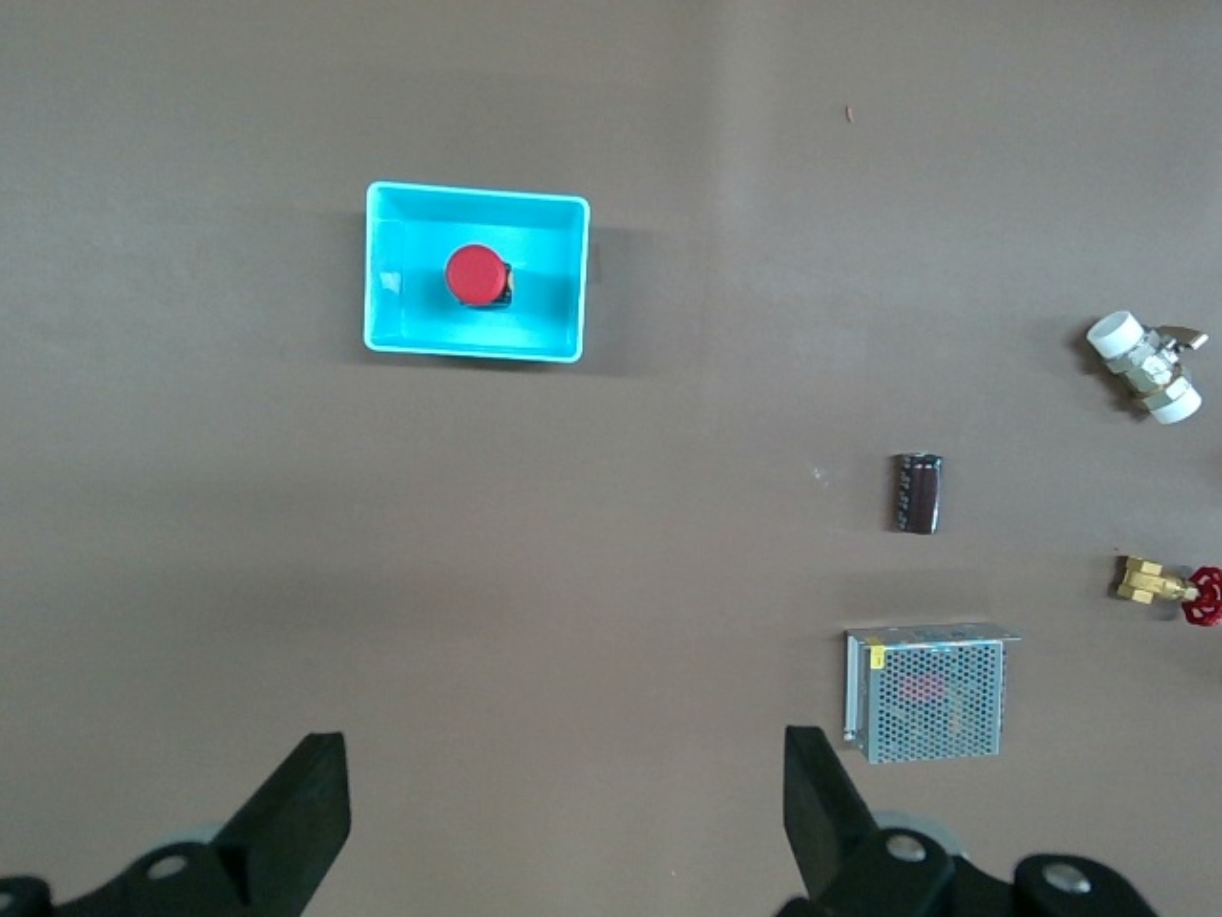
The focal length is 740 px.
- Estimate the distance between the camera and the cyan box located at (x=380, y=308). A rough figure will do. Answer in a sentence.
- Seen from the camera, the cyan box located at (x=380, y=308) lies at a depth of 508 millimetres.
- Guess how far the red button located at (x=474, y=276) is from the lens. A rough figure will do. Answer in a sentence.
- The distance from the camera to the red button located at (x=474, y=276) is 477 millimetres.
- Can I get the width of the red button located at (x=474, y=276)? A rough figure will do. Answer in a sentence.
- A gripper closing on the red button located at (x=474, y=276) needs an opening of about 43 millimetres.
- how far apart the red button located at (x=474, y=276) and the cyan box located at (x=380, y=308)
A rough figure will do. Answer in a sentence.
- The red button located at (x=474, y=276) and the cyan box located at (x=380, y=308) are 78 millimetres apart.
